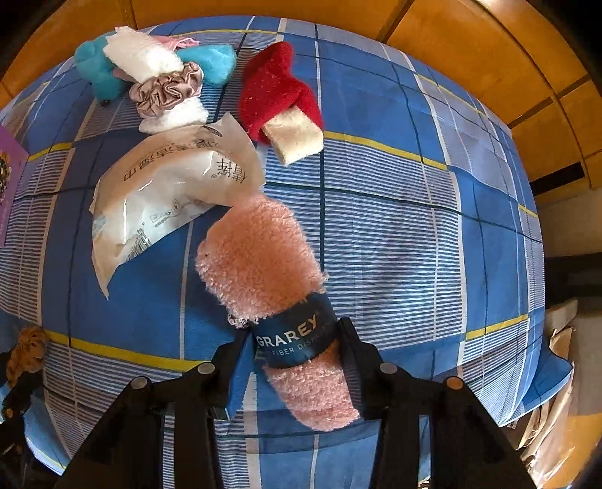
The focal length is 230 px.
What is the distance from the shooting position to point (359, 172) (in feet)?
0.494

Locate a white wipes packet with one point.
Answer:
(169,188)

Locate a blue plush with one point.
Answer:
[94, 72]

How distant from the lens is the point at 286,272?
9.0 centimetres

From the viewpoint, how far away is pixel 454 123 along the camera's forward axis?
192 millimetres

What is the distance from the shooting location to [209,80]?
0.121m

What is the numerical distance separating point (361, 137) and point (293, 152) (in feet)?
0.230

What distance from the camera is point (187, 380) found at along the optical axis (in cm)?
6.5

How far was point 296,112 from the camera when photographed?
115 millimetres

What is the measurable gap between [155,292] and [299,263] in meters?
0.086

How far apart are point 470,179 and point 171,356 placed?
297 mm

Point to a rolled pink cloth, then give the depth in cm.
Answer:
(260,256), 9.0 cm

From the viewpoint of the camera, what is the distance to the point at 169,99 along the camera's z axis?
0.311 feet

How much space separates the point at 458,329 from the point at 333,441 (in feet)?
0.430

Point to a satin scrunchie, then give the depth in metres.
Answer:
(169, 90), 0.092 metres

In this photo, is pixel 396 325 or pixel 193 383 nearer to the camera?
pixel 193 383

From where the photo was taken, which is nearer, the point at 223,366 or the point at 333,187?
the point at 223,366

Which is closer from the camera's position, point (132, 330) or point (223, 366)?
point (223, 366)

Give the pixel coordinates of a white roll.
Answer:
[139, 56]

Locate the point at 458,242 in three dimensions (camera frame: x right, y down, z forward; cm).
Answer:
(14.0, -1.8, 16.3)

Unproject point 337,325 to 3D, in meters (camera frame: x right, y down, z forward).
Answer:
(0.020, 0.029, 0.104)

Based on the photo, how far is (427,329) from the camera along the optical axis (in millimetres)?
145
